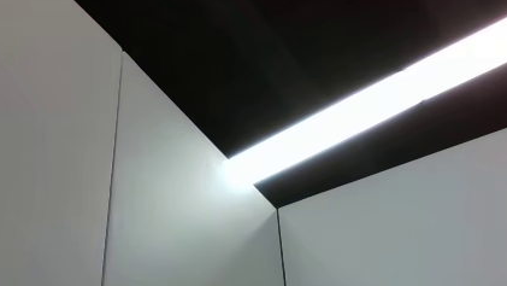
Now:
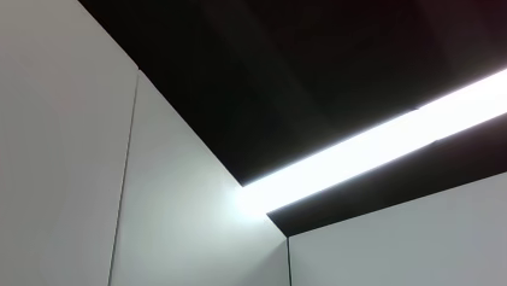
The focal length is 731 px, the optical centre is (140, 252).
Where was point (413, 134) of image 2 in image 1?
[401, 95]
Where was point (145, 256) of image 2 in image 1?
[136, 240]
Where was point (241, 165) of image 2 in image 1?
[227, 138]
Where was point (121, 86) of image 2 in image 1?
[104, 71]
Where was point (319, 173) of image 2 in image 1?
[309, 138]
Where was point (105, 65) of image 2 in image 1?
[88, 51]
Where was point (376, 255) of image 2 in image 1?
[365, 224]
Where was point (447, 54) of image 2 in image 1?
[432, 13]
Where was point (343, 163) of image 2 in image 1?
[333, 127]
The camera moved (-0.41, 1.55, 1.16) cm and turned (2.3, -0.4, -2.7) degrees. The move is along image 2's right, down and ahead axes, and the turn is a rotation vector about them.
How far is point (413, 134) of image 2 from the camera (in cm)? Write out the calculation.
Match in image 1: (401, 95)
Lens distortion: small
Corrected for the turn = (401, 95) rotated by (-2.3, 0.4, 2.7) degrees = (411, 138)
Parallax in y = 138 − 134 = 4 px, too small to triangulate
Depth ≈ 271.1 cm
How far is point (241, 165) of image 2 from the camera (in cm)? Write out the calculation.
Match in image 1: (227, 138)
Lens distortion: small
Corrected for the turn = (227, 138) rotated by (-2.3, 0.4, 2.7) degrees = (236, 172)
Parallax in y = 172 − 165 = 7 px, too small to triangulate
Depth ≈ 358.4 cm
